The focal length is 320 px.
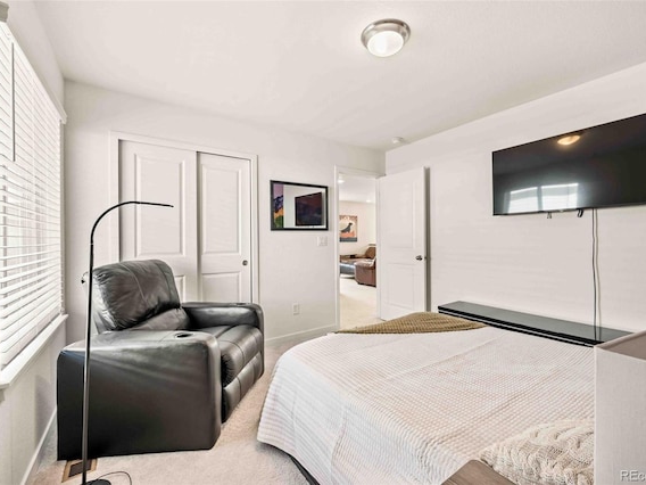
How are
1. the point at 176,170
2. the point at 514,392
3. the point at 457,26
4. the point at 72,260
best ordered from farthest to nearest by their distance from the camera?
1. the point at 176,170
2. the point at 72,260
3. the point at 457,26
4. the point at 514,392

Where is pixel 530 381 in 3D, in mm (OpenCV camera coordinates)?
(782, 525, 1181)

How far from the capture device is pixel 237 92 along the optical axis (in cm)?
266

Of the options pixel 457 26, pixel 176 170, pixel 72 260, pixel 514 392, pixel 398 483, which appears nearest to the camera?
pixel 398 483

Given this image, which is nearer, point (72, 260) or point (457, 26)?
point (457, 26)

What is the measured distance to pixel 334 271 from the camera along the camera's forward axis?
12.9ft

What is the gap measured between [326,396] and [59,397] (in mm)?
1422

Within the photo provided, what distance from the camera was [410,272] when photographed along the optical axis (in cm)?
388

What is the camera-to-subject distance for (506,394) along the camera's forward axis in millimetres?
1088

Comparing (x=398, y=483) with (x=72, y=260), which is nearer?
(x=398, y=483)

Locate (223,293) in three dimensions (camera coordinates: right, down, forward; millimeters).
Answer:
(-989, 505, 3197)

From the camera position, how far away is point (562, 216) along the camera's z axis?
2.61 metres

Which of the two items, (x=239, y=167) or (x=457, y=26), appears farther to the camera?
(x=239, y=167)

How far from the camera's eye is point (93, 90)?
2585 millimetres

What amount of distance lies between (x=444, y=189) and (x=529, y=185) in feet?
3.14

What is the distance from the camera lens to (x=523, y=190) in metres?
2.76

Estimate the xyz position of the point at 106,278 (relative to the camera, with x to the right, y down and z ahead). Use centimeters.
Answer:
(-133, 22, 198)

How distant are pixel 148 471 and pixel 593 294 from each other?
10.4ft

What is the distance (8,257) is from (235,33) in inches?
63.9

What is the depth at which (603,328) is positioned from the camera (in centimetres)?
235

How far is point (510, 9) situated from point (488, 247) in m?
2.06

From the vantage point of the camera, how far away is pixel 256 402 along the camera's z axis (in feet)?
7.20

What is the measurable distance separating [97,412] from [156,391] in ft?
1.01
